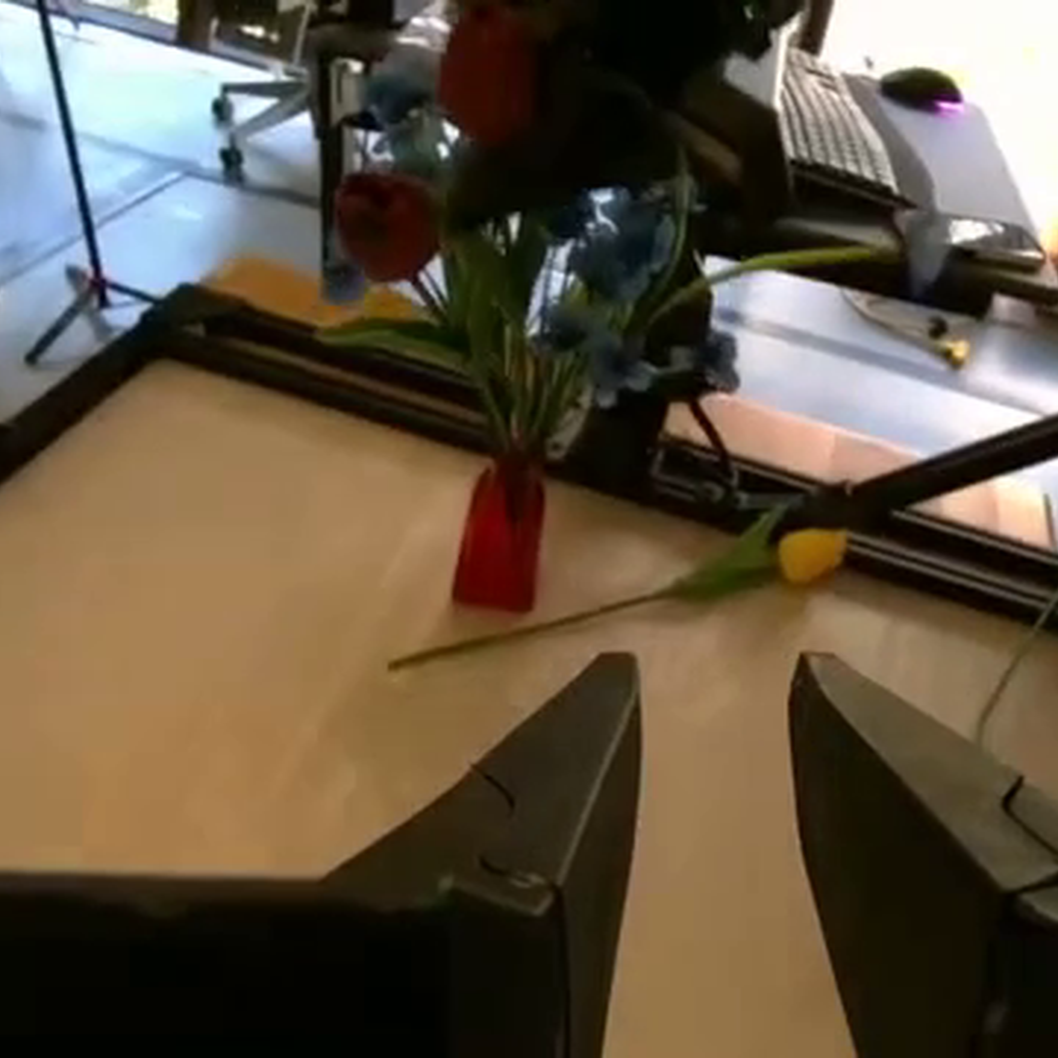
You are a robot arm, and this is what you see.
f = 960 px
Q: Suppose the robot picks up the yellow tulip at (815, 551), then the red vase. Which way does its hand move between the picks, right or left?
A: left
B: right
A: A
Q: From the camera's perspective, is 'to the left of the red vase' a wrong description of where the yellow tulip at (815, 551) is?
A: yes
B: no
A: A
Q: In a depth map coloured red for near and blue for far, would the yellow tulip at (815, 551) be redder than the red tulip at (389, 218)?
A: yes
B: no
A: B
